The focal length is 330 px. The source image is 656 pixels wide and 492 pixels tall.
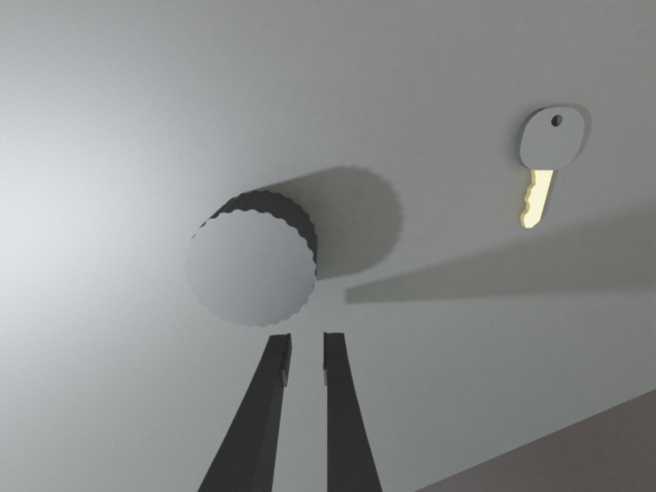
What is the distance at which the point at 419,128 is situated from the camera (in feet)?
0.39

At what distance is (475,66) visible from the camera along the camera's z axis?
0.368ft

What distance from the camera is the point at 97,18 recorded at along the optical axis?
0.346ft

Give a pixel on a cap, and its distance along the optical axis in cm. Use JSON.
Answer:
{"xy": [254, 260], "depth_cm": 10.8}

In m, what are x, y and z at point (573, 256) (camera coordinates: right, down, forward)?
(0.106, 0.005, 0.140)

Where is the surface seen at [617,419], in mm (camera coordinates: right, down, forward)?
(390, 234, 438)

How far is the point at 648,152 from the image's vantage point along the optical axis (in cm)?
12.4

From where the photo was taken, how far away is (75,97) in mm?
114

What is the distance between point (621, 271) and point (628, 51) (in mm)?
89

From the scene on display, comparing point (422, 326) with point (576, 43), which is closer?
point (576, 43)

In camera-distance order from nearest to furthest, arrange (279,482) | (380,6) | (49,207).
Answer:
(380,6) < (49,207) < (279,482)

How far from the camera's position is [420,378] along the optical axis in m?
0.17

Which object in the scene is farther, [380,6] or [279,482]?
[279,482]

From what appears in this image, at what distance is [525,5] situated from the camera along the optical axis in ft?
0.35

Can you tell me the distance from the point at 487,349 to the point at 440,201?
8.1 centimetres

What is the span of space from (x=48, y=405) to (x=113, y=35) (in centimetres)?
17.9

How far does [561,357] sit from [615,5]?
5.75 inches

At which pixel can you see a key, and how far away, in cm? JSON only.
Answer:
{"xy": [546, 152], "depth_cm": 12.0}

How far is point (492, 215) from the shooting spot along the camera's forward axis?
13.3 centimetres
